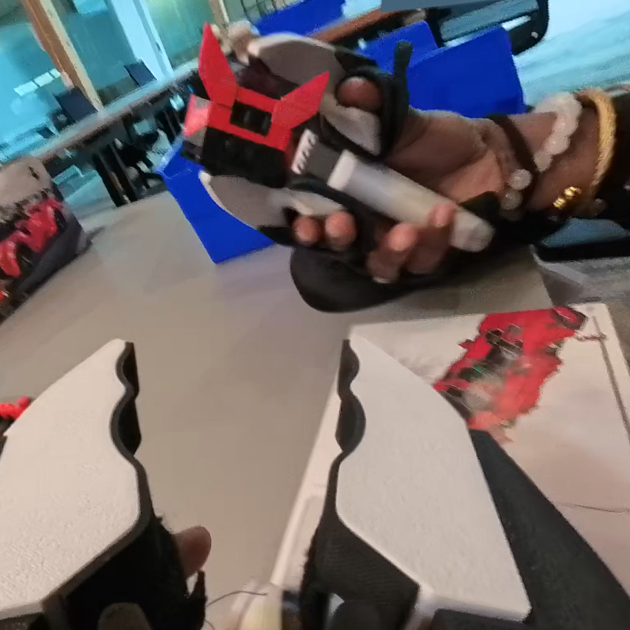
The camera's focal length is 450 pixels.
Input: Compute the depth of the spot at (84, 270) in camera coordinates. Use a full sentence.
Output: The spot at (84, 270) has a depth from the camera of 0.585m.
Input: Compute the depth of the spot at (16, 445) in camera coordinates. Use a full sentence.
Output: The spot at (16, 445) has a depth from the camera of 0.077m.
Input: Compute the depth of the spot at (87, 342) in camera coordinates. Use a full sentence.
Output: The spot at (87, 342) has a depth from the camera of 0.391m.
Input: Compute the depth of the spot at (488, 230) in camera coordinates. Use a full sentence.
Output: The spot at (488, 230) has a depth from the camera of 0.255m.
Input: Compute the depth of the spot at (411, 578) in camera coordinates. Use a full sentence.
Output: The spot at (411, 578) has a depth from the camera of 0.063m.
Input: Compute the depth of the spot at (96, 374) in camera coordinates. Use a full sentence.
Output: The spot at (96, 374) has a depth from the camera of 0.101m.
